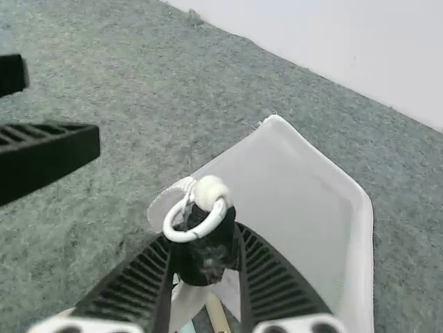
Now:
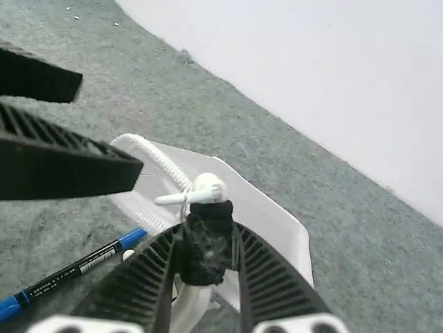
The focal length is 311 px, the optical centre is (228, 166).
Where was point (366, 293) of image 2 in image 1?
[426, 262]
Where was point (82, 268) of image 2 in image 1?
hidden
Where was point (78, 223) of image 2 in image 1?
[108, 231]
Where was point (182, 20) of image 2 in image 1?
out of view
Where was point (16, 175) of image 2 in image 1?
on the gripper
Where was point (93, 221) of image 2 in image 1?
[122, 227]
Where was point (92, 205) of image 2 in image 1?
[119, 210]
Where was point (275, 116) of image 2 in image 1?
[302, 67]
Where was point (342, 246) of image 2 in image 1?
[395, 211]
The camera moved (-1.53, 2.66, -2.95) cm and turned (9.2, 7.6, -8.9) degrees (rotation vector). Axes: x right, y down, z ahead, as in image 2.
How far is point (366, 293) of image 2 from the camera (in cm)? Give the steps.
In image 1: (426, 262)
Lens distortion: small
Without the rotation = (426, 262) rotated by (-9.2, -7.6, 8.9) degrees = (363, 338)
Shift in y = 338 - 293 = 45 px
Pixels from centre = 338 - 166 = 172 px
Depth = (focal length · move down - pixels from centre · move ahead) / shift = (311 · 2.66 - 172 · (-2.95)) / 45 = (827.26 - (-507.4)) / 45 = 1334.66 / 45 = 29.7 cm
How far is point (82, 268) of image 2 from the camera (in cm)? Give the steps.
In image 1: hidden, so can't triangulate
Estimated depth ≈ 23.2 cm
